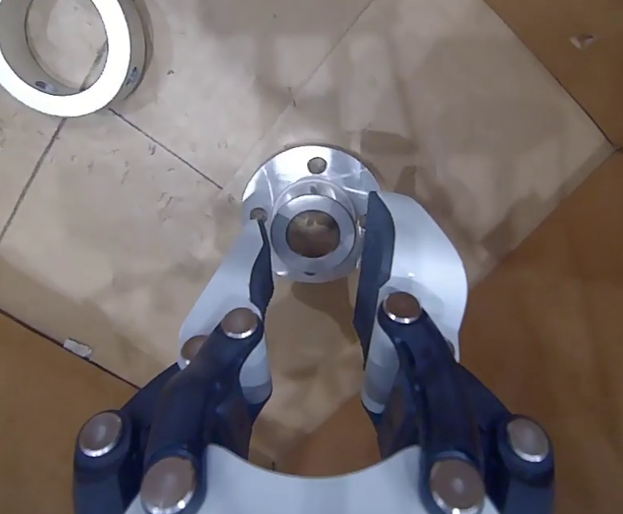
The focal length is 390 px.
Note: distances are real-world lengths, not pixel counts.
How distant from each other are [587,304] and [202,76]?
162 millimetres

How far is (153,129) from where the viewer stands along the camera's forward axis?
0.500 feet

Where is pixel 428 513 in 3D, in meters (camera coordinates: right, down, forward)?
(0.019, 0.042, 0.068)

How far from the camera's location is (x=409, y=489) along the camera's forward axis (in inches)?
2.74

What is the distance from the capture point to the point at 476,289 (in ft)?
0.621

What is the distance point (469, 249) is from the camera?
0.180m

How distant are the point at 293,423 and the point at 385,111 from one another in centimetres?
16.9

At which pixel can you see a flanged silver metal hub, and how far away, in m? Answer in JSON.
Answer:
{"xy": [309, 165], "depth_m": 0.153}

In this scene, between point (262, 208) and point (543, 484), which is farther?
point (262, 208)

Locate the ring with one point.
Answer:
(54, 30)

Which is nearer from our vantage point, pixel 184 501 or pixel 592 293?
pixel 184 501

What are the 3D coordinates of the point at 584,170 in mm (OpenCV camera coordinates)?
(119, -35, 160)

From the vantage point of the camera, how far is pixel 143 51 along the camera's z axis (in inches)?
5.35

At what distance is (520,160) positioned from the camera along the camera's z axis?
0.158 meters

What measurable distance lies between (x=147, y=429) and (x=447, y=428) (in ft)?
0.180

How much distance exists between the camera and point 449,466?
6.8 centimetres

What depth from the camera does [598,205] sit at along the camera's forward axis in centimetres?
14.9

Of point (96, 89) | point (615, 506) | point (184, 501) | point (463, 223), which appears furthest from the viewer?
point (463, 223)
